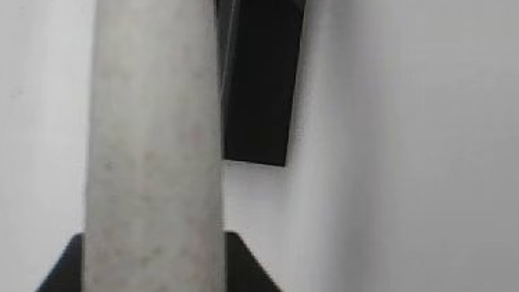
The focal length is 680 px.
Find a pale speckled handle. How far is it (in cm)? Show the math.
Pixel: (153, 244)
Endpoints: (89, 161), (219, 161)
Size in the image = 219 - 89 = 130 px
Physical size ≈ 1.7 cm
Depth = focal length × physical size / size in the image = 680 × 1.7 / 130 = 8.9 cm
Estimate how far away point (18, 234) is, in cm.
35.6
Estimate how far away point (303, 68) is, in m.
0.338
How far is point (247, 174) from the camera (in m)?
0.342
